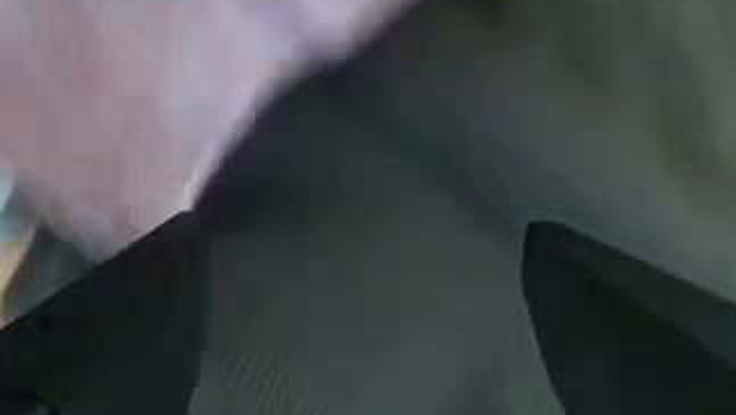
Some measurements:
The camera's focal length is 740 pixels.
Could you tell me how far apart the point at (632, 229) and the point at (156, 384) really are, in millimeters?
About 154 mm.
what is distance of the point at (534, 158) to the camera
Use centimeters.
About 20.4 cm.
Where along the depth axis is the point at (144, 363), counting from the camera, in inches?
About 3.2 in.
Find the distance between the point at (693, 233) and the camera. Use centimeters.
About 21.1 cm.
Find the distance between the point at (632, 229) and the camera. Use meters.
About 0.207 m.
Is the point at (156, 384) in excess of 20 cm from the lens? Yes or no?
No.
